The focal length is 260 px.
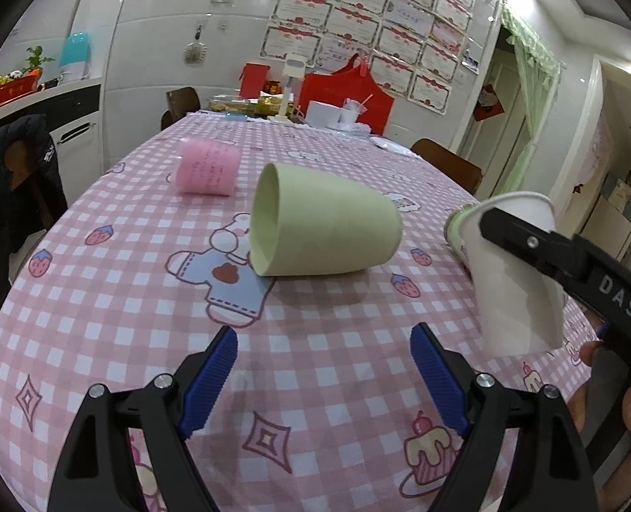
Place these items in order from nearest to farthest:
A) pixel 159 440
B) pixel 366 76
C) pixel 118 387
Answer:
pixel 159 440
pixel 118 387
pixel 366 76

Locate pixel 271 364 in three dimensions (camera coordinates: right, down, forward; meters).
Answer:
(-0.024, 0.060, 0.133)

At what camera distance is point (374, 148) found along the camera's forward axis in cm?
72.0

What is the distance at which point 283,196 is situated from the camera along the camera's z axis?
0.458ft

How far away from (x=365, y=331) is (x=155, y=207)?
0.733 feet

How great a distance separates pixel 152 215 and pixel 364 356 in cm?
21.8

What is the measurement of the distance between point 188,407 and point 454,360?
0.308ft

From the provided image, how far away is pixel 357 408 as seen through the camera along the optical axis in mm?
121

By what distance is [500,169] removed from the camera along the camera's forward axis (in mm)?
1757

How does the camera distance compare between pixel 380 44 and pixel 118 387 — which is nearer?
pixel 118 387

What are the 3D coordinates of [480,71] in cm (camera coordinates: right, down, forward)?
(102.5, -117.1, 106.1)

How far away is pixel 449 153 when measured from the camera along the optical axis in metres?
0.912

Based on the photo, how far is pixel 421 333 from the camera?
10.4 centimetres

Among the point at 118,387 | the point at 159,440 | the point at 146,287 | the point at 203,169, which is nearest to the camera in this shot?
the point at 159,440

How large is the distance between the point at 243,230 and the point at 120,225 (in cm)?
11.9

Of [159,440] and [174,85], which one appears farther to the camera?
[174,85]

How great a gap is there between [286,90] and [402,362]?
78.6 centimetres

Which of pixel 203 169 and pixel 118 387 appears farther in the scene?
pixel 203 169

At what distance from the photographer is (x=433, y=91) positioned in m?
1.150

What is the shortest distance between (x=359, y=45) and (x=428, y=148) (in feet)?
2.097

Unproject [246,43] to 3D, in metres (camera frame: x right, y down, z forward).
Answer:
(-0.327, -0.985, 0.862)

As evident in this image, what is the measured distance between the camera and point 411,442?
107mm

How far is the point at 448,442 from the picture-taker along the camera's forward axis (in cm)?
10.8
